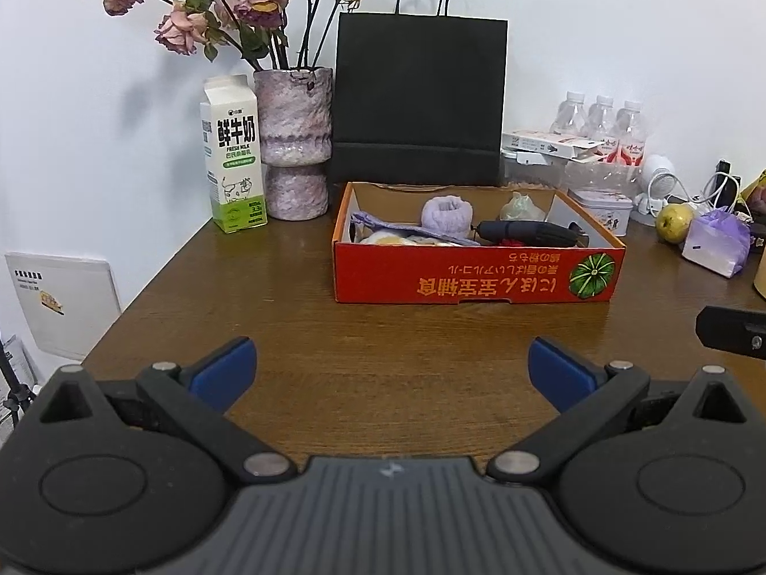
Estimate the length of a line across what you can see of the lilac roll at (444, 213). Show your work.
Real size ≈ 7.1 cm
Edges: (423, 207), (471, 221)
Size in the image = sqrt((471 - 423)^2 + (221 - 207)^2) = 50 px
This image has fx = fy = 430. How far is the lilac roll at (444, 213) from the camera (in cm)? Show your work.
Distance = focal length * real size / size in the image = 430 * 7.1 / 50 = 61.1 cm
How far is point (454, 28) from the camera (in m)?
0.568
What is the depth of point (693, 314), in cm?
43.1
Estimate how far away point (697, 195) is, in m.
0.763
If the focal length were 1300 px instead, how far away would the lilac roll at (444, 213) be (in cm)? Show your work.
Distance = focal length * real size / size in the image = 1300 * 7.1 / 50 = 184.6 cm
